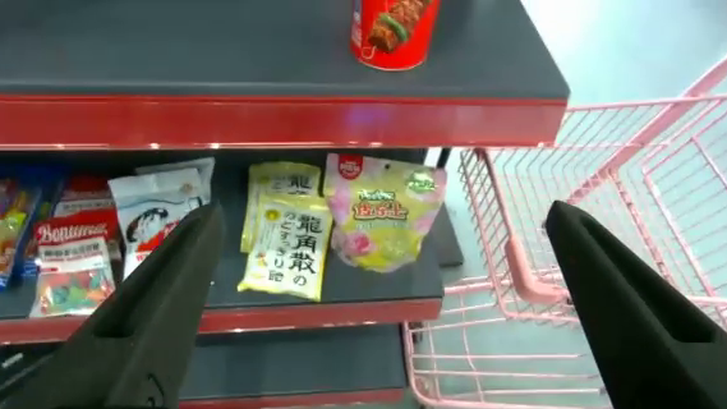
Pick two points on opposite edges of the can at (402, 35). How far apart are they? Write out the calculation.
Real size: about 6.2 cm
Edges: (352, 35), (431, 35)
Apparent size = 431 - 352 = 79 px
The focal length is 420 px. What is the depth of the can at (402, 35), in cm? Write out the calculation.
Depth = focal length * real size / apparent size = 420 * 6.2 / 79 = 33.0 cm
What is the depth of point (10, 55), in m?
0.317
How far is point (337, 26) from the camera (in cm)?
37.1
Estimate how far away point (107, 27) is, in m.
0.348
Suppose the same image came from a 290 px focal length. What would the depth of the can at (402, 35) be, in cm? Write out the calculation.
Depth = focal length * real size / apparent size = 290 * 6.2 / 79 = 22.8 cm
